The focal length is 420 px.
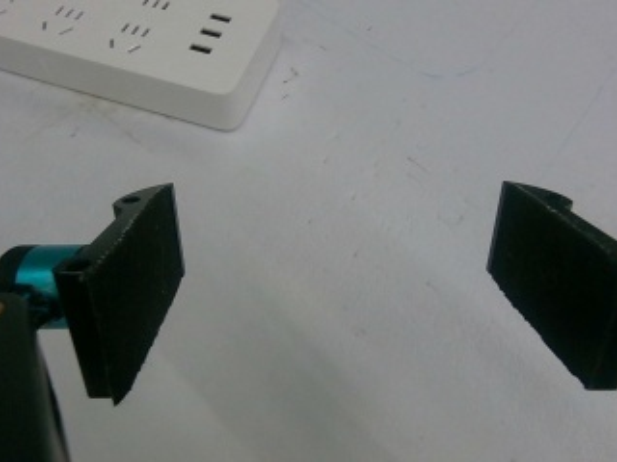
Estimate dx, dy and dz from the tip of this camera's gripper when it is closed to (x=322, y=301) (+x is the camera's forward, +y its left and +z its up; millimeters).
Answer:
(84, 0, -27)

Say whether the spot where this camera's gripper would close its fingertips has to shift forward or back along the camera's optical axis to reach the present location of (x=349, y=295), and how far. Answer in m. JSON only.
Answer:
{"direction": "forward", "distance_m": 0.087}

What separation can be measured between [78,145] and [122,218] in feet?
0.57

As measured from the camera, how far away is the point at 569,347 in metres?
0.09

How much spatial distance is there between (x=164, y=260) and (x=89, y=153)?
0.16 meters

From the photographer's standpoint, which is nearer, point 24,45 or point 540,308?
point 540,308

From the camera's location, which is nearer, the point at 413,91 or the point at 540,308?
the point at 540,308

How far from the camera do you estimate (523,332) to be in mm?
196

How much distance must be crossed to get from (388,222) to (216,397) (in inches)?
4.64

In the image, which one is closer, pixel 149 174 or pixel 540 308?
pixel 540 308

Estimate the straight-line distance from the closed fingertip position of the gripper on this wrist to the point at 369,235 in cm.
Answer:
10.5

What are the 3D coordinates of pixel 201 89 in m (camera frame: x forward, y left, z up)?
(0.216, 0.055, 0.073)

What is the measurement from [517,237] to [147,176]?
186 mm

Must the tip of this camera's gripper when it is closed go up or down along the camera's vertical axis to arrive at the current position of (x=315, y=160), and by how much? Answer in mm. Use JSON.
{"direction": "up", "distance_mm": 46}

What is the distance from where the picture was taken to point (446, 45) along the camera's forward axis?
28.7 centimetres

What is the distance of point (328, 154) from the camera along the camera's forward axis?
0.778ft

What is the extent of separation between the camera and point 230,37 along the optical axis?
9.23 inches

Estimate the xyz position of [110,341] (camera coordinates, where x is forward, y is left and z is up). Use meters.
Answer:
(0.075, 0.036, -0.020)

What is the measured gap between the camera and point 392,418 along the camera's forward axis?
17.5 cm

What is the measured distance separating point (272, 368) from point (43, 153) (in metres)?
0.17

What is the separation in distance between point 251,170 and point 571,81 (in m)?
0.22

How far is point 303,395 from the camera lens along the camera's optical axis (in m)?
0.18

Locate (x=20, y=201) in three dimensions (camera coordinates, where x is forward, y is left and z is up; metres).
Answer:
(0.212, 0.148, 0.015)

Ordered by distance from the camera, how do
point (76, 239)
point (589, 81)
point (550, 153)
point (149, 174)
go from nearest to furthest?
point (76, 239), point (149, 174), point (550, 153), point (589, 81)

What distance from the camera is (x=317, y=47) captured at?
27.8 cm

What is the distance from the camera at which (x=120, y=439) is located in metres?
0.17

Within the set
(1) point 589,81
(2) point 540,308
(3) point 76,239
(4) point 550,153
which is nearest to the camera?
(2) point 540,308
